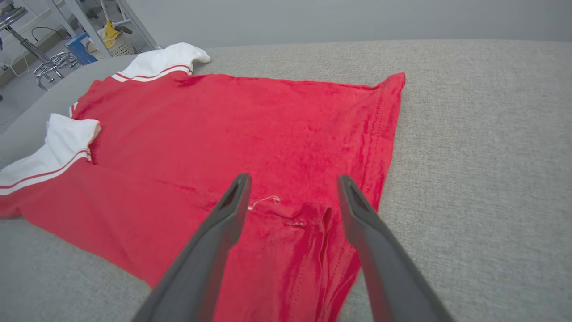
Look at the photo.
What is the distance between the spot at (274,165) and the spot at (373,242), measured point to point? Measure in mm. Digits only.
126
What's the camera's distance to the spot at (208,292)? Measure in mm. Digits only.
63
Checking: how far is the spot at (301,116) from the spot at (371,230)? Measure in mm. Digits only.
155
What distance is the spot at (373,242) from the camera at? Measure in mm. Digits only.
73
Is the distance from the camera to the spot at (274,165) smaller than the distance from the camera to the spot at (64,139)?
yep
From this vantage point, how far off is the spot at (245,56)? Measure in mm. Digits only.
324
Between the spot at (371,230) and the spot at (301,116), what's closest to the camera?
spot at (371,230)
Estimate how far the spot at (245,56) lies from the spot at (208,292) in the physical scene. Measure in mm. Digits only.
327
